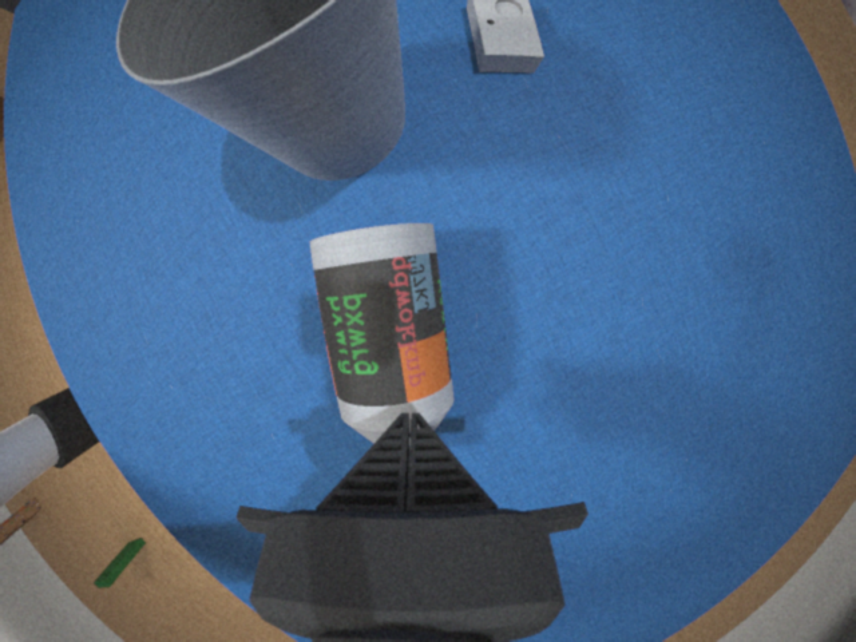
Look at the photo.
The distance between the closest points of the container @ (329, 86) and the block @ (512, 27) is 6 centimeters.
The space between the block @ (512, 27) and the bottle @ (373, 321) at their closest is 12 centimeters.
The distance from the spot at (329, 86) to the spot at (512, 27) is 16 centimeters.
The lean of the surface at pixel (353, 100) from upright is 1 degree.
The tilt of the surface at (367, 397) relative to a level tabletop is 17 degrees.
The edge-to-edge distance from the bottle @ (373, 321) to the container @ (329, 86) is 4 centimeters.
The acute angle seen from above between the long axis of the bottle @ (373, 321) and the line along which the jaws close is 85 degrees.
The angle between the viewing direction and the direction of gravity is 11 degrees.
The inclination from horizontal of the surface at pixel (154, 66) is 90 degrees.
